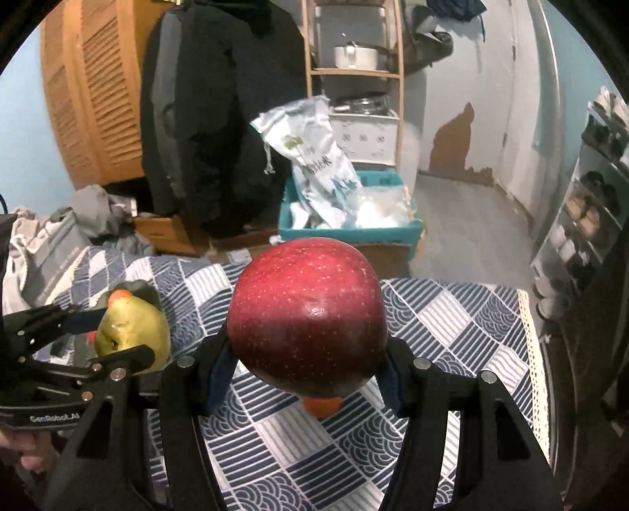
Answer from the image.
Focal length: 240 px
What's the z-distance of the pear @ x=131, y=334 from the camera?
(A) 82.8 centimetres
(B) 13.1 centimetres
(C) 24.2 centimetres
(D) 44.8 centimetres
B
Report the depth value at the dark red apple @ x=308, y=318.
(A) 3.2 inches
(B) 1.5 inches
A
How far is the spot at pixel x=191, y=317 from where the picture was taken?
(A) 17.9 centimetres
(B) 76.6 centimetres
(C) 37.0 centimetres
C
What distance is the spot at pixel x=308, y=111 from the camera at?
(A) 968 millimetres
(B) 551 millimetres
B
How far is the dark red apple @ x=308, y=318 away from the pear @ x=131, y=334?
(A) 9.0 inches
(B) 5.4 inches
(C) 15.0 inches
B
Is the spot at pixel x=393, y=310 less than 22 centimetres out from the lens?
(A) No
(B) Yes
A
